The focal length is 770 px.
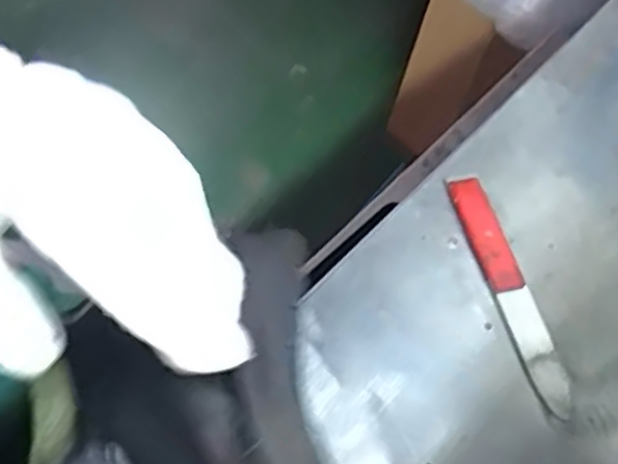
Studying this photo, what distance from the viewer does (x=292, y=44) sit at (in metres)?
1.555

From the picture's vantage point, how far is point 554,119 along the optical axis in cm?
55.5

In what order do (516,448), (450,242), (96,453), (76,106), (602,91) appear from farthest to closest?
(602,91)
(450,242)
(516,448)
(76,106)
(96,453)

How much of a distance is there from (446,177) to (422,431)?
0.172 meters

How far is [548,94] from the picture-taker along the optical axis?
0.573 metres

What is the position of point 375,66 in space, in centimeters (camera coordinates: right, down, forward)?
(13.3, -33.2, 154.7)

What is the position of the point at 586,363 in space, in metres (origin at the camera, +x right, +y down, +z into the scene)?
(0.161, 0.076, 0.453)

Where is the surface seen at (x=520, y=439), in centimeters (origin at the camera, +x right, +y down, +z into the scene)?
(11.7, 11.4, 42.9)

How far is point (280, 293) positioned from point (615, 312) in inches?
10.18

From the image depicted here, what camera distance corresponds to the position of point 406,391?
0.441 m

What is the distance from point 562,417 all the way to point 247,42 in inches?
49.19

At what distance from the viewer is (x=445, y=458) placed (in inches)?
16.58

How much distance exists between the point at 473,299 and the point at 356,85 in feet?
3.527

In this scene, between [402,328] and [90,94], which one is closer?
[90,94]

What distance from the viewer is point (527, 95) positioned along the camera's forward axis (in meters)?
0.570

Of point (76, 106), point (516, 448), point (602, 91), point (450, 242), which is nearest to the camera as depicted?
point (76, 106)

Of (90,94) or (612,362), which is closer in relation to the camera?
(90,94)

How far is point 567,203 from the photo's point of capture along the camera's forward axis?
514 mm

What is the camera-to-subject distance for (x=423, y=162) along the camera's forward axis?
671 mm

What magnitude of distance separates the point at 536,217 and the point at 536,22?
59.0 centimetres

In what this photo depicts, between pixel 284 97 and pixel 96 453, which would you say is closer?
pixel 96 453

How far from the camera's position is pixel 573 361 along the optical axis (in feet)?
1.489

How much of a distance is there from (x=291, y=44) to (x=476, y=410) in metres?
1.225
